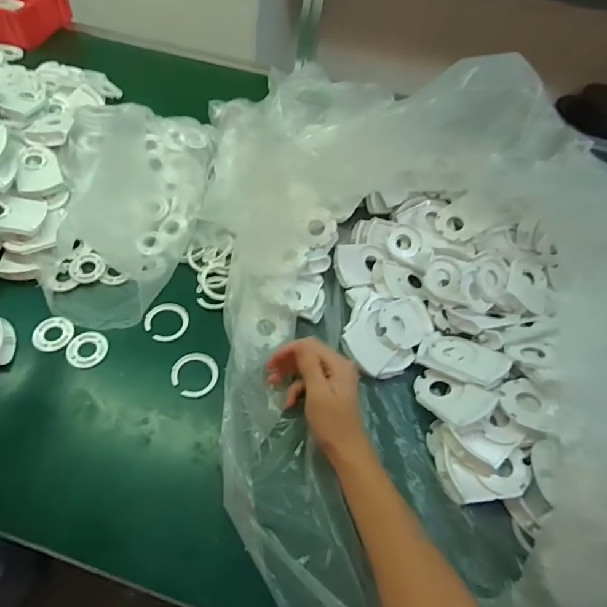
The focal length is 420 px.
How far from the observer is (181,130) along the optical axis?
62.6 cm

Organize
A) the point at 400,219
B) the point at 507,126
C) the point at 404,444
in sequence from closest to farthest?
1. the point at 404,444
2. the point at 507,126
3. the point at 400,219

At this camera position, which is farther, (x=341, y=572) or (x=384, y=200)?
(x=384, y=200)

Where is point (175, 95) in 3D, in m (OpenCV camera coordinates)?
(-0.339, -0.552, 1.040)

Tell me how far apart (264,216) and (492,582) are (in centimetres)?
44.5

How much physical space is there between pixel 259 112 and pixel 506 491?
0.580 meters

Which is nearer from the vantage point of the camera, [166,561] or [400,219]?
[166,561]

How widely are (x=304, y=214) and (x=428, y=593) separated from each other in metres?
0.425

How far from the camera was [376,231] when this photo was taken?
602 mm

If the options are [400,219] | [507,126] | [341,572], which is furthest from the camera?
[400,219]

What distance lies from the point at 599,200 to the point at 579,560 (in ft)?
1.324

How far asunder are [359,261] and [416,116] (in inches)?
8.37

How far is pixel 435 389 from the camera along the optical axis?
52.4cm

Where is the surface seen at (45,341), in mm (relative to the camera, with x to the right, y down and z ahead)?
(-304, 44, 472)

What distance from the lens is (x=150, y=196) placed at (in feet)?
1.929

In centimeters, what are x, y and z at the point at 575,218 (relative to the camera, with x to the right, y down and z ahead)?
(35.4, -11.6, 58.0)

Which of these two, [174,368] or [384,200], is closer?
[174,368]

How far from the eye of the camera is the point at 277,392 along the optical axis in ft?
1.579

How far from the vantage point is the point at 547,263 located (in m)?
0.616

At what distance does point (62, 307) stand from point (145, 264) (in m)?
0.114

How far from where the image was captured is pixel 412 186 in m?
0.639

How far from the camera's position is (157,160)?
61.2 cm

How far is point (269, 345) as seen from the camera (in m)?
0.512
